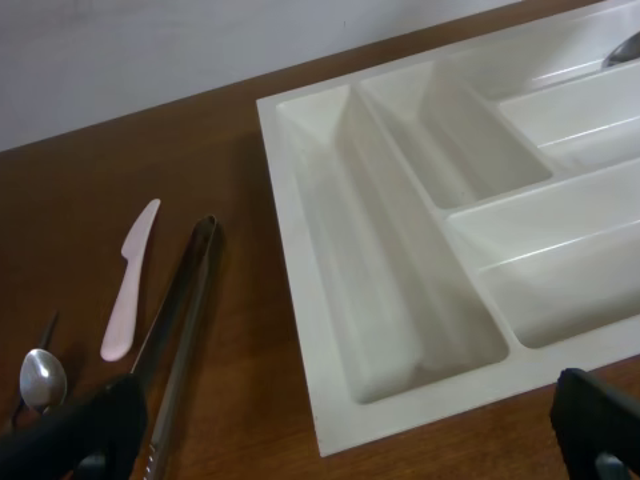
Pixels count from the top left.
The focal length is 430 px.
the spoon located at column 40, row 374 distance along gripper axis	12.7 centimetres
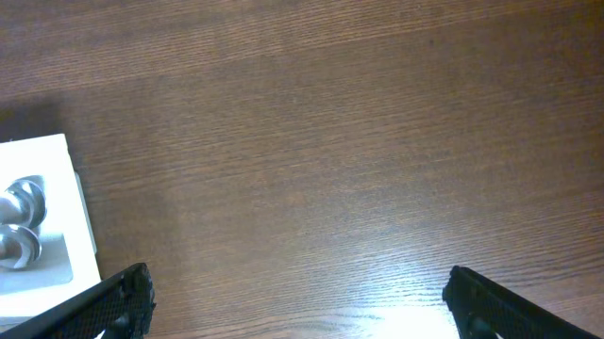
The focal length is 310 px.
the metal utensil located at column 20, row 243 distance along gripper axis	12.7 centimetres
